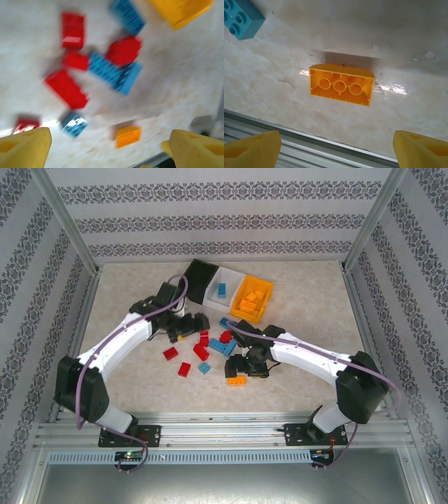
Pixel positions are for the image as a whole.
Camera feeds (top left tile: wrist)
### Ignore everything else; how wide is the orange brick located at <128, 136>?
approximately 3.8 centimetres

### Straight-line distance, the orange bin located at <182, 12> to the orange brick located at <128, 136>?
approximately 26.9 centimetres

